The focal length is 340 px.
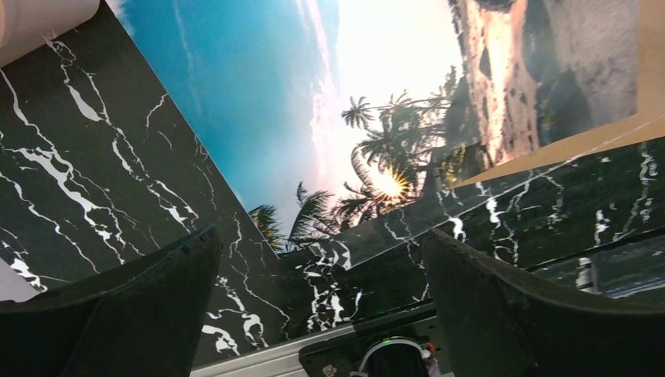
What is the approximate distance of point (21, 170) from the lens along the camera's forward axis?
0.251m

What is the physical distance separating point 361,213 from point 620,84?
21.3 cm

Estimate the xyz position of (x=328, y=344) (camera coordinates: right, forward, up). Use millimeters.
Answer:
(2, 373, -168)

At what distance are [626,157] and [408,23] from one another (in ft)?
0.729

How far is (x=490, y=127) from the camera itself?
0.835 ft

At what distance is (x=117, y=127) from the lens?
0.240 m

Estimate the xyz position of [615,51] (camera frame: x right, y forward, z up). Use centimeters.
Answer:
(20.1, 23.3, 9.7)

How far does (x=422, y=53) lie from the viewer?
8.90 inches

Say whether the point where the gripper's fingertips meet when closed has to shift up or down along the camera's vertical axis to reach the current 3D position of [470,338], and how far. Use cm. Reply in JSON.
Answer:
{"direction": "down", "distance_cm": 2.7}

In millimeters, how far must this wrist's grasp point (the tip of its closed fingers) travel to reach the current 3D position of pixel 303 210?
130

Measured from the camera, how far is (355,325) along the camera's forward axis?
363 millimetres

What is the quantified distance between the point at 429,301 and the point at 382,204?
140mm

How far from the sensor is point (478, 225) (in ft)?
0.994

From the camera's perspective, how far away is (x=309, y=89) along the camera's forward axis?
233mm

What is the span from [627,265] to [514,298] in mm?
378

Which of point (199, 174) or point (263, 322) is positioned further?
point (263, 322)

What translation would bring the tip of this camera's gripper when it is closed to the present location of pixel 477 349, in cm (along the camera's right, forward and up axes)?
(4.6, -5.3, -2.8)

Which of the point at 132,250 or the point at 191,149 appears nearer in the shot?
the point at 191,149

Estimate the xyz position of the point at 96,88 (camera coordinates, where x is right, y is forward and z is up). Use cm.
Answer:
(-15.6, 22.7, 7.0)

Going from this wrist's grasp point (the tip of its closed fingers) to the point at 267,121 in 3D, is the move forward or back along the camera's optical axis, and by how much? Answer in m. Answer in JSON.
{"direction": "forward", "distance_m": 0.093}

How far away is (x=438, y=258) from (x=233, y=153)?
0.175 m

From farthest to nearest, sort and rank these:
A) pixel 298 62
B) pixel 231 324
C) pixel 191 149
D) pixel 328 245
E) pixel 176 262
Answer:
pixel 231 324, pixel 328 245, pixel 191 149, pixel 298 62, pixel 176 262

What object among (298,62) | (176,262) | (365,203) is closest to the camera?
(176,262)

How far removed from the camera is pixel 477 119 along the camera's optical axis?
0.251 m

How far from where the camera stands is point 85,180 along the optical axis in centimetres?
25.8

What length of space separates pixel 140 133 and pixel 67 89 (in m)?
0.052

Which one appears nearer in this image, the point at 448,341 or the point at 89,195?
the point at 448,341
